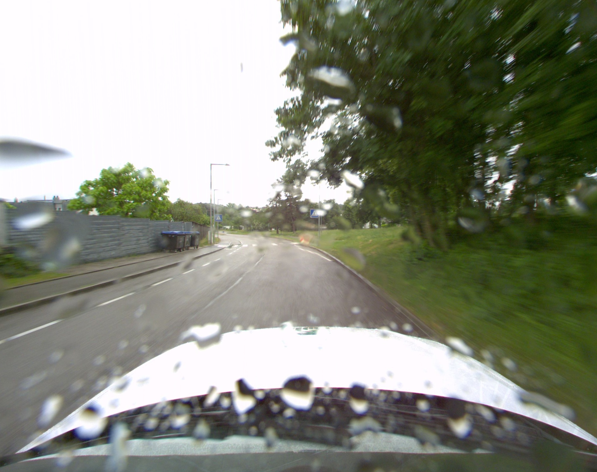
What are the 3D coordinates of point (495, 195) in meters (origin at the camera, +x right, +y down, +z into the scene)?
(6.59, -1.35, 8.64)

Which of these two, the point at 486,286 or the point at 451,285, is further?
the point at 451,285

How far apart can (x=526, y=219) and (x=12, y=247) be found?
15.1m

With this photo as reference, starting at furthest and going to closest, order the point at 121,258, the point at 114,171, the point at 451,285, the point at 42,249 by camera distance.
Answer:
1. the point at 114,171
2. the point at 121,258
3. the point at 42,249
4. the point at 451,285

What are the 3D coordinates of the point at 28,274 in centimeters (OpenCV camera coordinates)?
(-809, 112, 818)

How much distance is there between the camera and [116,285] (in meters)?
7.85

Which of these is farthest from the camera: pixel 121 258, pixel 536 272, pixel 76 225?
pixel 121 258

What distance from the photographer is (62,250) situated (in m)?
10.1

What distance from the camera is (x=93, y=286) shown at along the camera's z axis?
749cm

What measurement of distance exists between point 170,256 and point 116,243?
2.59 m

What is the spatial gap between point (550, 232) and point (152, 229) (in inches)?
703

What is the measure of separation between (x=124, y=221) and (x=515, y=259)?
15625 mm

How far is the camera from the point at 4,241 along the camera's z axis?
808 centimetres

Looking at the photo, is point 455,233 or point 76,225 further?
point 76,225

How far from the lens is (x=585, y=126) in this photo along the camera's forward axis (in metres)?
3.82

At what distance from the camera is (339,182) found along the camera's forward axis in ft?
36.2

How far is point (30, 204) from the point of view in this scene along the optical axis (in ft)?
118

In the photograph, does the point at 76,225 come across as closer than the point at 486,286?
No

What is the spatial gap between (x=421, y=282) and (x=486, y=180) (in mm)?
5311

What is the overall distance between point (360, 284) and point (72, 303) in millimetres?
6644

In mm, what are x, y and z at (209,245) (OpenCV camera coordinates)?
(-8282, 868, 24997)

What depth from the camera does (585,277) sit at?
3573mm

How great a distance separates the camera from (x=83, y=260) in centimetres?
1114
